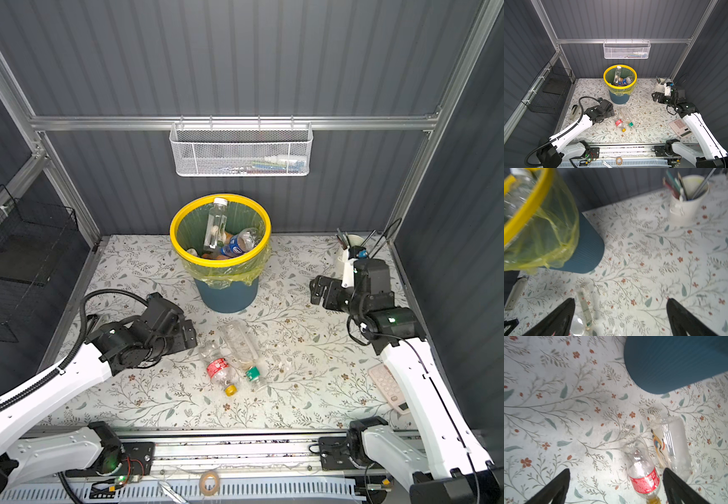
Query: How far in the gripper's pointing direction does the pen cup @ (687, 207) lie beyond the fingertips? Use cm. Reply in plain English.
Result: Around 23.7 cm forward.
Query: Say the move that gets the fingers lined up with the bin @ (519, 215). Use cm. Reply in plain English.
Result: 15.8 cm to the left and 6.6 cm up.
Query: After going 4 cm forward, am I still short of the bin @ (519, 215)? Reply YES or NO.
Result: YES
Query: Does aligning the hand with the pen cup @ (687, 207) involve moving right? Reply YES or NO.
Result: YES
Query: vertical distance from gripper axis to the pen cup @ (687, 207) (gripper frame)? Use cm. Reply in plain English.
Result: Roughly 6.5 cm up.
